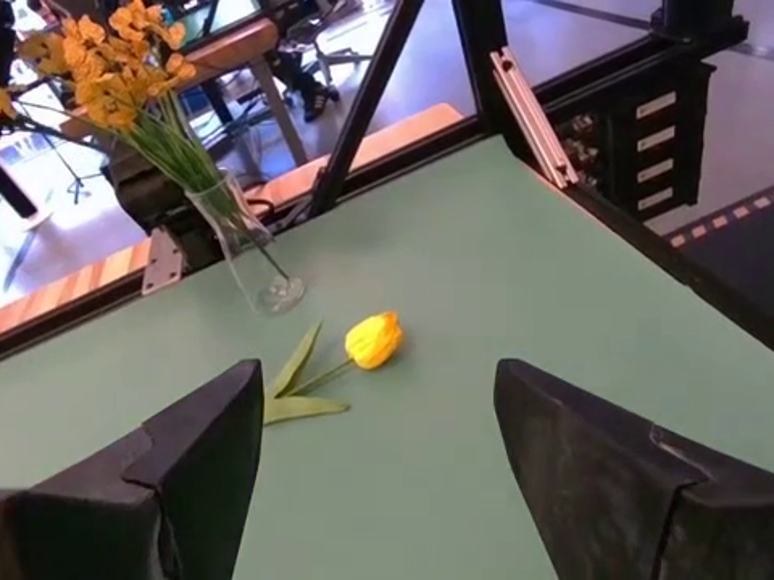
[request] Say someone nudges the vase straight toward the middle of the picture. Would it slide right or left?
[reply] Right.
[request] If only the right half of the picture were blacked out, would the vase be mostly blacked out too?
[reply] No.
